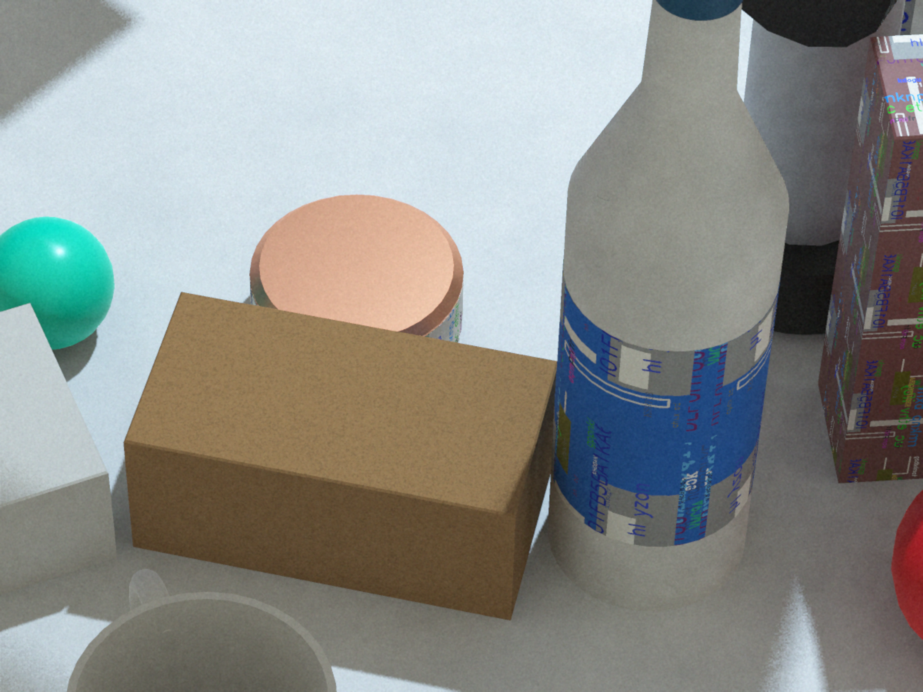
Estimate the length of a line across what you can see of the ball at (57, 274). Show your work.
Physical size ≈ 5.1 cm
Edges: (57, 217), (57, 348)
Size in pixels = 348 − 217 = 131 px
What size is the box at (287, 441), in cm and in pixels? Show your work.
Physical size ≈ 15.9 cm
Edges: (134, 412), (544, 492)
Size in pixels = √((544 − 134)² + (492 − 412)²) = 418 px
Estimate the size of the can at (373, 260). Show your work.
Physical size ≈ 8.3 cm
Edges: (260, 240), (463, 277)
Size in pixels = √((463 − 260)² + (277 − 240)²) = 206 px
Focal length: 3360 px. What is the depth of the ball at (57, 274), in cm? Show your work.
Distance from the camera = focal length × physical size ÷ size in pixels = 3360 × 5.1 ÷ 131 = 130.8 cm
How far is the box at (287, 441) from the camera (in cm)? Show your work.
Distance from the camera = focal length × physical size ÷ size in pixels = 3360 × 15.9 ÷ 418 = 127.8 cm
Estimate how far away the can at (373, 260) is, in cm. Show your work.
Distance from the camera = focal length × physical size ÷ size in pixels = 3360 × 8.3 ÷ 206 = 135.4 cm
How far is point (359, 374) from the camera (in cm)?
125.5
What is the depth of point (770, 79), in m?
1.287
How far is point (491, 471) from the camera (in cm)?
122.6
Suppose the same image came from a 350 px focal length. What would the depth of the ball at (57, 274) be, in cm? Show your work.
Distance from the camera = focal length × physical size ÷ size in pixels = 350 × 5.1 ÷ 131 = 13.6 cm
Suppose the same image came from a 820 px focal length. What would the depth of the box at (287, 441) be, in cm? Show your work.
Distance from the camera = focal length × physical size ÷ size in pixels = 820 × 15.9 ÷ 418 = 31.2 cm
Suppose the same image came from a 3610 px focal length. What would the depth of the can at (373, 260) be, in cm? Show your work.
Distance from the camera = focal length × physical size ÷ size in pixels = 3610 × 8.3 ÷ 206 = 145.5 cm
